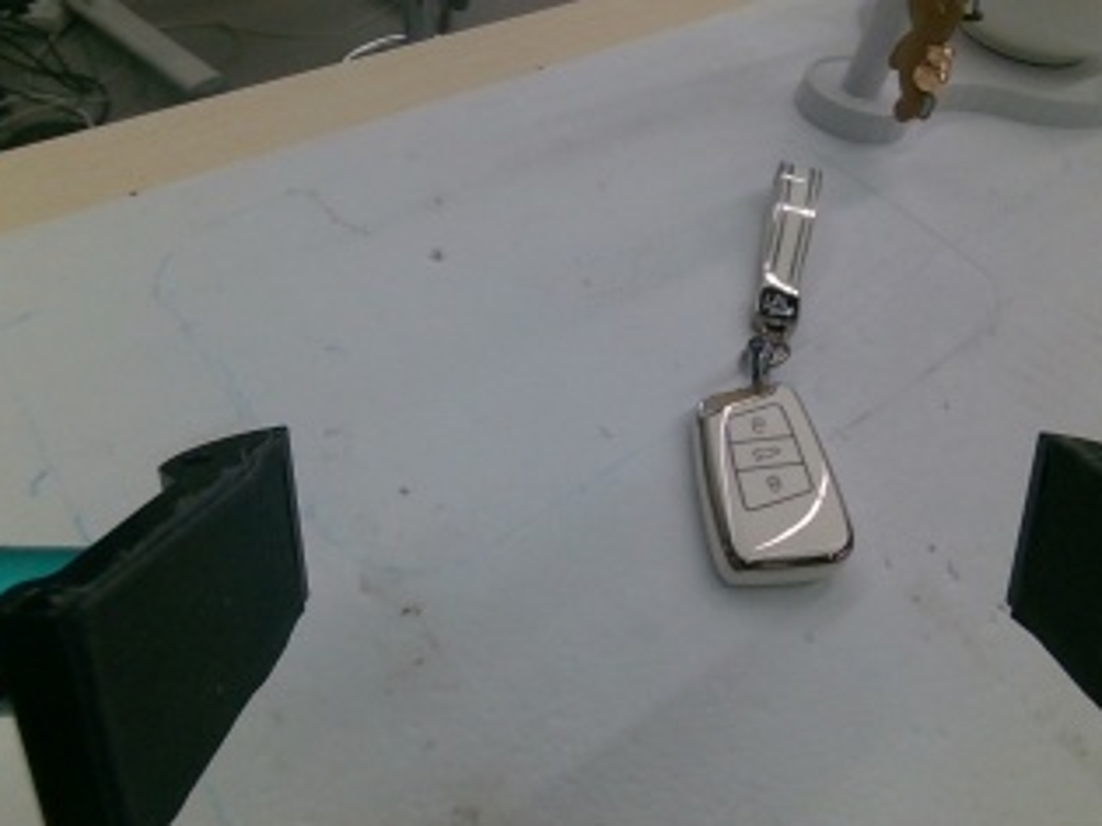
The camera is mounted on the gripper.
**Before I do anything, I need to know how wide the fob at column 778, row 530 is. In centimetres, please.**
I'd say 4.0 cm.

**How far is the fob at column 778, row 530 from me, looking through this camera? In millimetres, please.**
Roughly 218 mm.

